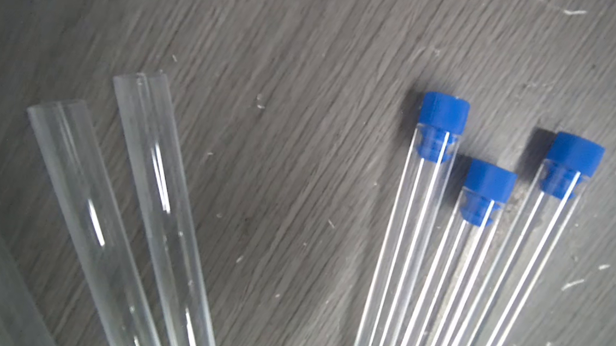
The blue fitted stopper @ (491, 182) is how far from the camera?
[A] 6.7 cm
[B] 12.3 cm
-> [B]
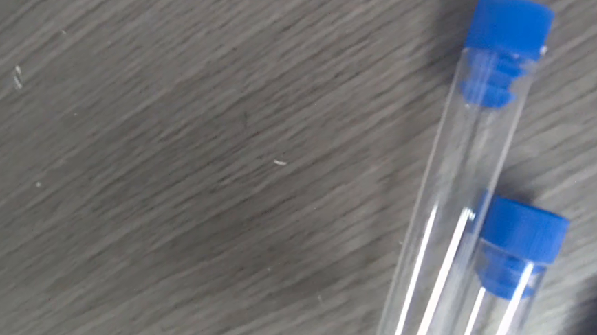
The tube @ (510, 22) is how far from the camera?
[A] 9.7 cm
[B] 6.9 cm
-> [A]
